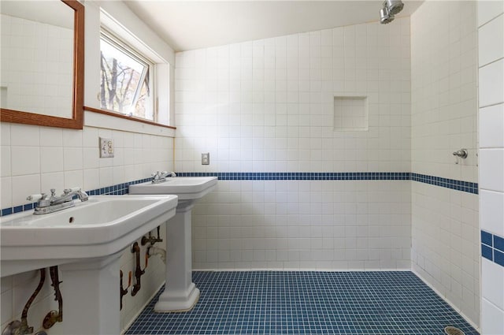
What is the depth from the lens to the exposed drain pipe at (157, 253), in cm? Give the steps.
Edges: (147, 251), (166, 258)
Actual size across the view ≈ 15.4 cm
Size in the image = √((166 - 147)² + (258 - 251)²) = 20 px
Focal length ≈ 270 px
Distance from the camera = focal length · actual size / size in the image = 270 · 15.4 / 20 = 207.9 cm
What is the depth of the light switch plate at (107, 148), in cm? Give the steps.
Edges: (105, 137), (105, 158)
Actual size across the view ≈ 12.7 cm
Size in the image = 158 - 137 = 21 px
Distance from the camera = focal length · actual size / size in the image = 270 · 12.7 / 21 = 163.3 cm
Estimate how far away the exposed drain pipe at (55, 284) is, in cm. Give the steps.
Edges: (56, 265), (48, 329)
Actual size across the view ≈ 28.2 cm
Size in the image = √((56 - 48)² + (329 - 265)²) = 64 px
Distance from the camera = focal length · actual size / size in the image = 270 · 28.2 / 64 = 119.0 cm
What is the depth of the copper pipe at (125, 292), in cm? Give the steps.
Edges: (120, 269), (120, 310)
Actual size across the view ≈ 26.9 cm
Size in the image = 310 - 269 = 41 px
Distance from the camera = focal length · actual size / size in the image = 270 · 26.9 / 41 = 177.1 cm
